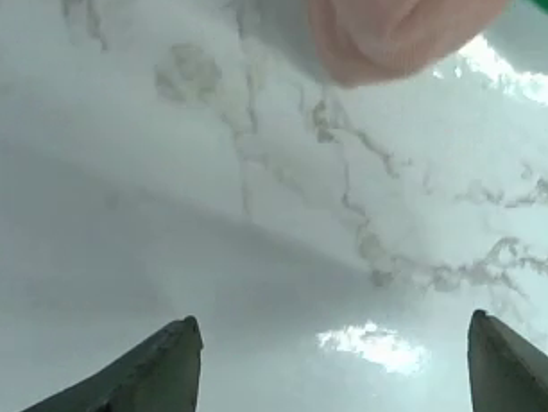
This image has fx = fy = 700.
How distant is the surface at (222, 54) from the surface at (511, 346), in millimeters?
about 82 mm
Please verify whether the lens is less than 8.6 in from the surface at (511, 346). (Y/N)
Y
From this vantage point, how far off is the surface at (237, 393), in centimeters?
about 16.7 cm
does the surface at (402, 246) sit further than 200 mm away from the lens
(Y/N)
N
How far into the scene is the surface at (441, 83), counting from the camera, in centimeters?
about 15.6 cm
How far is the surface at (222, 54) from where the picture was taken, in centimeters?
about 14.9 cm
